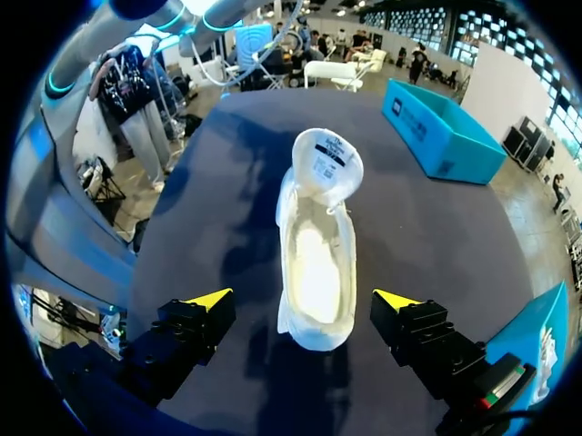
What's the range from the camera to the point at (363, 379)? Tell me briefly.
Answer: The point at (363, 379) sits about 0.184 m away.
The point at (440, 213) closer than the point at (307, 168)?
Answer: No.
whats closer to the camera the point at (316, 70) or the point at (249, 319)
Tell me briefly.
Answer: The point at (249, 319) is the nearer one.
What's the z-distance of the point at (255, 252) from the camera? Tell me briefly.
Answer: That's 0.284 m.
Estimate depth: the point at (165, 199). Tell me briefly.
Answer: Its depth is about 0.341 m.
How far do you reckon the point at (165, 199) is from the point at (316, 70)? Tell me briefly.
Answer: The distance is about 1.502 m.
